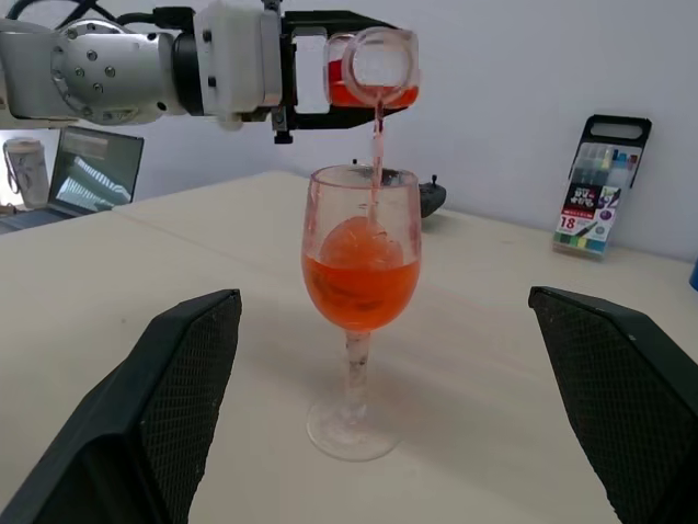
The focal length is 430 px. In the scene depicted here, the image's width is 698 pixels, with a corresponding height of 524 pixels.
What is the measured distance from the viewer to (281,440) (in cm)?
28.4

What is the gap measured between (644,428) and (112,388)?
0.262 feet

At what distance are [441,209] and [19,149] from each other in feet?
3.405

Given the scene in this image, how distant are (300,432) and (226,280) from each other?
0.241 metres

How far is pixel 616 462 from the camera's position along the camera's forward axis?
0.238 feet

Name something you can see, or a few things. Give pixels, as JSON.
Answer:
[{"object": "drink", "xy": [378, 143]}]

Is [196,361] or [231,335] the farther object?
[231,335]

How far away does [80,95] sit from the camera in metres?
0.259

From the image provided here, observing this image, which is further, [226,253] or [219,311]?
[226,253]

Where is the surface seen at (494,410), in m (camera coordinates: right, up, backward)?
(0.107, -0.108, -0.316)

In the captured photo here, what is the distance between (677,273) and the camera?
561 millimetres

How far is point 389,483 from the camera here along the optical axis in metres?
0.256

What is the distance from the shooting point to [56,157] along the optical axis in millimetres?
1095

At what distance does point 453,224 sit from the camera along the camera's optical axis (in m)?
0.696

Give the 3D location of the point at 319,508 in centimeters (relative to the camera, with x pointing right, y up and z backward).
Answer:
(-1.6, -13.7, -24.0)

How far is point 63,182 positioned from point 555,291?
4.160 ft

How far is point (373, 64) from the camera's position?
22.2 cm

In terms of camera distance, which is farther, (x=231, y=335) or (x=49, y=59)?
(x=49, y=59)
